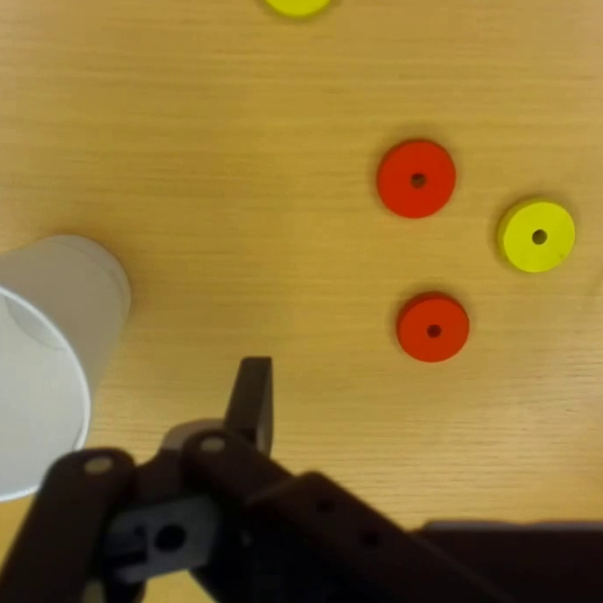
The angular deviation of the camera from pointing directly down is 21°.
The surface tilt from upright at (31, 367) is 4°.
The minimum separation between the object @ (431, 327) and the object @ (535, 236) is 3 centimeters.
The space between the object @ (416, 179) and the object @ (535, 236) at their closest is 3 centimeters.
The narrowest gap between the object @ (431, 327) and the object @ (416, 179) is 4 centimeters.
